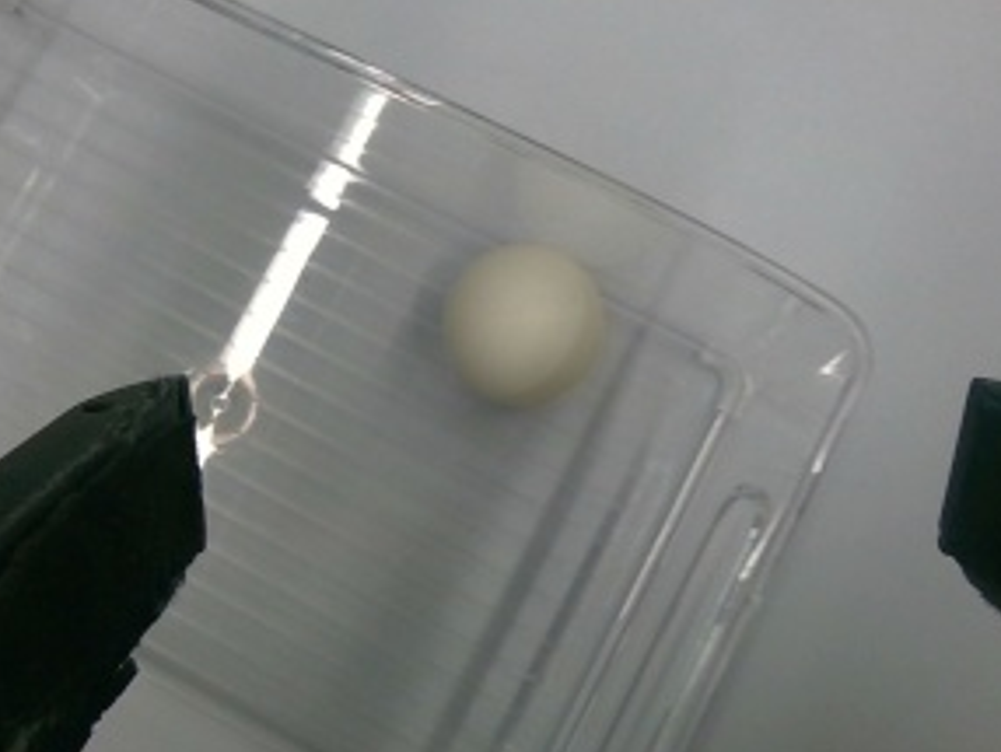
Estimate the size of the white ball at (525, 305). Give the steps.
Physical size ≈ 3.8 cm
Endpoints: (525, 246), (525, 403)
Size in the image = 403 − 246 = 157 px
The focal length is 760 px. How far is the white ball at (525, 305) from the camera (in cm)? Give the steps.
Distance from the camera = focal length × physical size ÷ size in the image = 760 × 3.8 ÷ 157 = 18.4 cm
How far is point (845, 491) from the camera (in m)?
0.216
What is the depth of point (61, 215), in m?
0.226
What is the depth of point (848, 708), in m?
0.212
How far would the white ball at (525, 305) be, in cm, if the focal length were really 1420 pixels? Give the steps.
Distance from the camera = focal length × physical size ÷ size in the image = 1420 × 3.8 ÷ 157 = 34.4 cm
